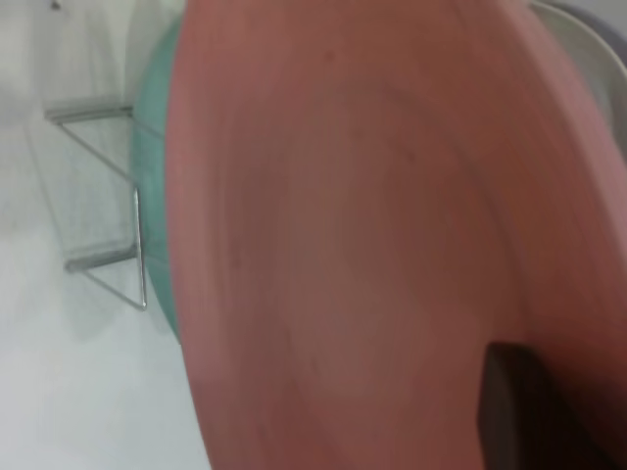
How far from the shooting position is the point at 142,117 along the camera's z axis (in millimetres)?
335

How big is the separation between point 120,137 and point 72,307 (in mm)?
104

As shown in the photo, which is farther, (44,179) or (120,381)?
(120,381)

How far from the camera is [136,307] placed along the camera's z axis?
1.244ft

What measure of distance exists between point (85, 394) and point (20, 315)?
69 millimetres

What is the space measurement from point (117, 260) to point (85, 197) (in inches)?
1.73

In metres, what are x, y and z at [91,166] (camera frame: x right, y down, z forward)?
(-0.122, -0.041, 0.338)

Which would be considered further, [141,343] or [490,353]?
[141,343]

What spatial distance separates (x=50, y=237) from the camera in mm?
335

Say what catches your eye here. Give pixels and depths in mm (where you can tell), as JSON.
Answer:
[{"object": "plate", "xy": [372, 225]}, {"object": "rack", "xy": [139, 225], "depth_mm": 361}]

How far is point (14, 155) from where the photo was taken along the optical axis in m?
0.313

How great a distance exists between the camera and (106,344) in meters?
0.373

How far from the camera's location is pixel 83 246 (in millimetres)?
347

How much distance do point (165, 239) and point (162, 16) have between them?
12.8 centimetres

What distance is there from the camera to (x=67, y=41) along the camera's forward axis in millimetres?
314

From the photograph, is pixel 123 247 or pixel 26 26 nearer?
pixel 26 26

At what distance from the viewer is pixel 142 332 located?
386 mm

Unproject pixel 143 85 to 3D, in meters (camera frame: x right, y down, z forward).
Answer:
(-0.089, -0.083, 0.323)
